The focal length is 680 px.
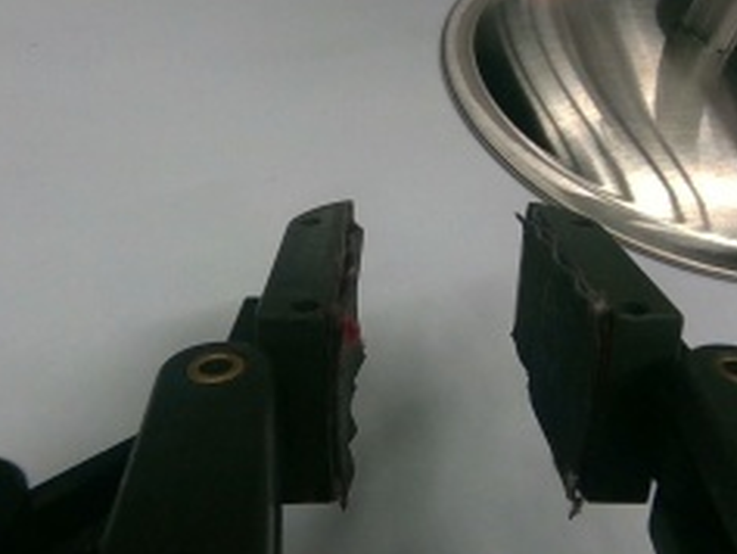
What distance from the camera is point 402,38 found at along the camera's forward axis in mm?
199

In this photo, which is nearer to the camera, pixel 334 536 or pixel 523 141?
pixel 334 536

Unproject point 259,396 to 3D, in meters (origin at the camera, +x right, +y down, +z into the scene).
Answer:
(-0.011, 0.012, 0.068)

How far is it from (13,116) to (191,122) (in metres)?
0.042

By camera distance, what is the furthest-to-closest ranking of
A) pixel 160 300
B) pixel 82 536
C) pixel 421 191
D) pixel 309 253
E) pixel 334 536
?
pixel 421 191 → pixel 160 300 → pixel 334 536 → pixel 309 253 → pixel 82 536

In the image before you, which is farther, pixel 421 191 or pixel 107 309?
pixel 421 191

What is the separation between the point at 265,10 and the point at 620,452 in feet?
0.555

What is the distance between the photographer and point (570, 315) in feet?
0.266

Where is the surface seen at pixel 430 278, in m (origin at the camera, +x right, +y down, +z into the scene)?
(0.013, 0.000, 0.146)

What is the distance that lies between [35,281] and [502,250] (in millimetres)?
98

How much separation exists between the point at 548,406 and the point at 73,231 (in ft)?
0.342

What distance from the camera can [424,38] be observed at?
200mm

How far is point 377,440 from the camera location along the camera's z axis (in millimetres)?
123

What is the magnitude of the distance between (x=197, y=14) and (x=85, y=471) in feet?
0.524

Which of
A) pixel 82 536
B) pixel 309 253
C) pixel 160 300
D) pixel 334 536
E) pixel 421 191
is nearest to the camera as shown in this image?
pixel 82 536

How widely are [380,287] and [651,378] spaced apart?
0.249 feet

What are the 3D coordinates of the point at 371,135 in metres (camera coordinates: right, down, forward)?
(0.001, -0.036, 0.171)

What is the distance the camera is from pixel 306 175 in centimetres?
16.0

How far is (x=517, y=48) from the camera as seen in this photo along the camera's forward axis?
7.52 inches

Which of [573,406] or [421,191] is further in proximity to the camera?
[421,191]

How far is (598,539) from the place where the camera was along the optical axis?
117 mm

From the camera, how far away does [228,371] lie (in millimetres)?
73

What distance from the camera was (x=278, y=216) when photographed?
0.152 meters
